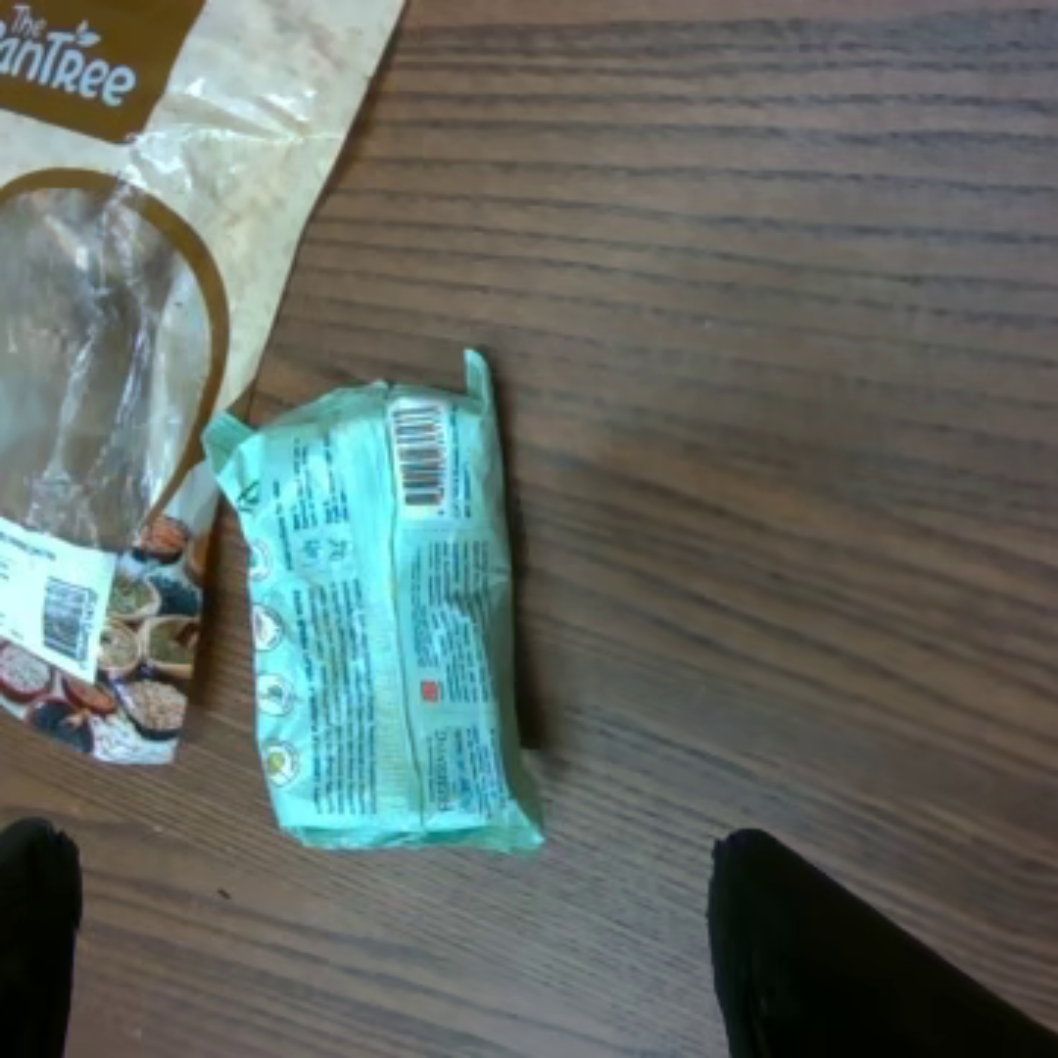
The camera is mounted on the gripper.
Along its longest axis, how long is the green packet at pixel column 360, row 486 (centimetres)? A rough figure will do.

12

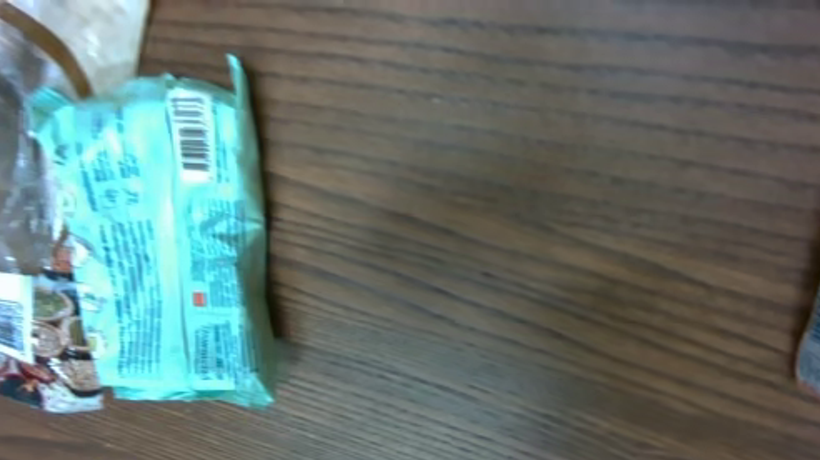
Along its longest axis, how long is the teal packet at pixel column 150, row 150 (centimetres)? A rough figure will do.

12

